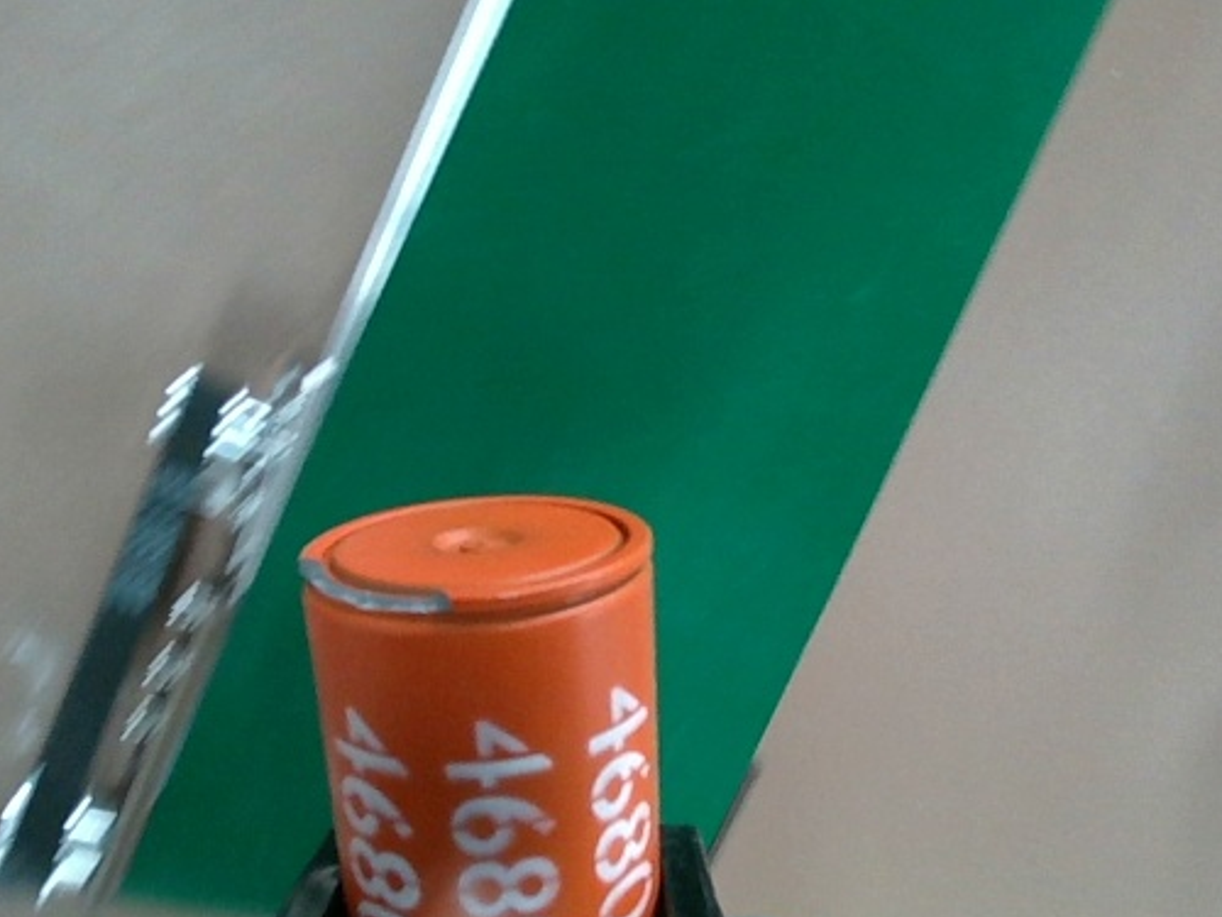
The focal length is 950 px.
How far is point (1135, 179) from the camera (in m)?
0.367
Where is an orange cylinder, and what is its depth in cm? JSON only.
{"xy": [477, 627], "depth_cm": 10.4}
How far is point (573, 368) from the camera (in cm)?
22.5
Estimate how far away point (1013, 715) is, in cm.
41.4
